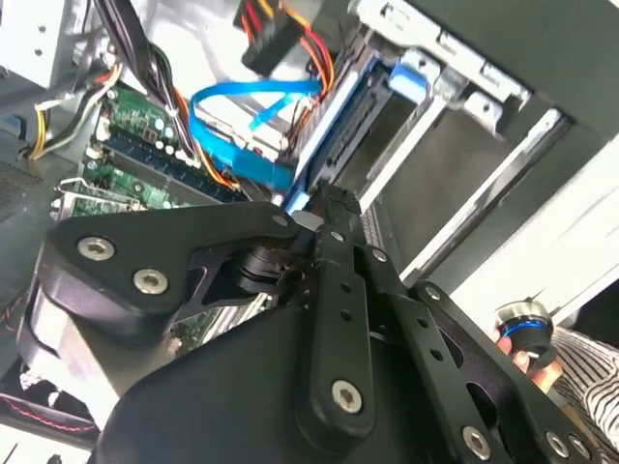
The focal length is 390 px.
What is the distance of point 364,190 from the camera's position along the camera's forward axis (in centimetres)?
19.7

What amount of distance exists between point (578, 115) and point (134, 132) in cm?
31.3

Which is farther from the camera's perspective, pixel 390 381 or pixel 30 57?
pixel 30 57

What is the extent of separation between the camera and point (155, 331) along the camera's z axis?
6.9 centimetres

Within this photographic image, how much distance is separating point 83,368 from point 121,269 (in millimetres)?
18

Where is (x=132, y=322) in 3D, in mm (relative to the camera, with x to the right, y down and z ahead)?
(-30, 16, 66)

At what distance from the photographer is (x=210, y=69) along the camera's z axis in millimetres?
314

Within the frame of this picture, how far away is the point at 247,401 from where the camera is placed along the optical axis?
0.204ft

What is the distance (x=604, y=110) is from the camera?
15.2cm

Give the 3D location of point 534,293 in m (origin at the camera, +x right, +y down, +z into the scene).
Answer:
(0.255, 0.071, 0.429)

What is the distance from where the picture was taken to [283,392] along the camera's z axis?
6.7 centimetres

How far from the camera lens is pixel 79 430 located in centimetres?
31.6

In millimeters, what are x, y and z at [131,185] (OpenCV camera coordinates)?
(-164, -42, 354)

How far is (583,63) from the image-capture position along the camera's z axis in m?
0.14

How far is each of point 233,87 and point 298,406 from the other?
17.2cm

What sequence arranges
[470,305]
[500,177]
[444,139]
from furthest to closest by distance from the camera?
[470,305] > [444,139] > [500,177]

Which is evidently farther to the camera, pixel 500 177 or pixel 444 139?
pixel 444 139

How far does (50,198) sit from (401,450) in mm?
360

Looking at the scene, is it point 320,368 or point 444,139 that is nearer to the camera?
point 320,368

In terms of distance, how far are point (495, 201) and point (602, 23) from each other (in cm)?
7.6

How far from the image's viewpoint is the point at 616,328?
0.59m

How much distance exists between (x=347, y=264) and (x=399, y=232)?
0.19m

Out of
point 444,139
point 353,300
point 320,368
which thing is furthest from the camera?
point 444,139
